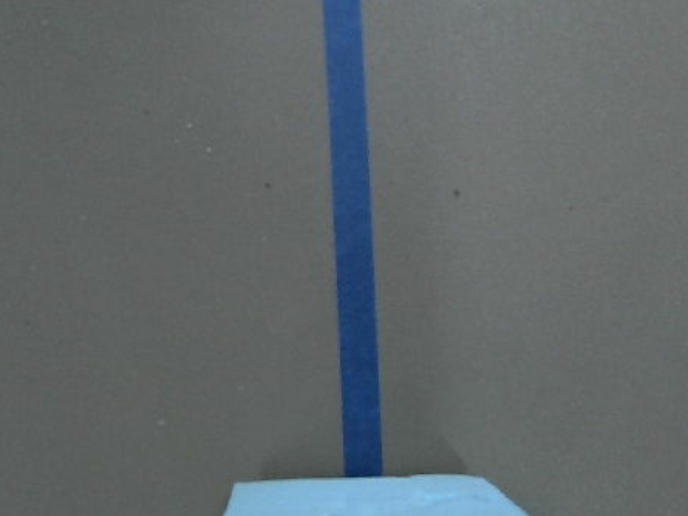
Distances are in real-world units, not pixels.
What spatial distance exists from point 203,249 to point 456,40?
86 mm

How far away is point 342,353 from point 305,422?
0.067 feet

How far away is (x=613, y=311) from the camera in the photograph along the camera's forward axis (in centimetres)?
19.1

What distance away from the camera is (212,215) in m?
0.185

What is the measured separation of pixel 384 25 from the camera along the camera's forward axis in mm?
191

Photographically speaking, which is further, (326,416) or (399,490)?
(326,416)

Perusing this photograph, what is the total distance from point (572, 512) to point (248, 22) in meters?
0.154

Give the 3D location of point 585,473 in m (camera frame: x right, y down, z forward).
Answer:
(0.063, 0.057, 0.188)

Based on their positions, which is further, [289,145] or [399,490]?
[289,145]

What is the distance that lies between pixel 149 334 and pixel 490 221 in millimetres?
94

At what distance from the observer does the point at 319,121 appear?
7.42 inches

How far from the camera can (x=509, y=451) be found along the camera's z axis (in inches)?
7.35

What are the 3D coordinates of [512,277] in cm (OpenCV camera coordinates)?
(4.4, 0.5, 19.0)

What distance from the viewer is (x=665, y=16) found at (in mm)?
197

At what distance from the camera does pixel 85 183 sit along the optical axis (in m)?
0.183

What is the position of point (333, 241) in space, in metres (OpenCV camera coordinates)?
(-0.003, -0.004, 0.187)

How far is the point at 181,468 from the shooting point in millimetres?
181

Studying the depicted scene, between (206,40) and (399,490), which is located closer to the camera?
(399,490)

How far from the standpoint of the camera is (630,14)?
196 millimetres

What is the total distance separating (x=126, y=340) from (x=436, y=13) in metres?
0.118

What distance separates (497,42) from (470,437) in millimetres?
104
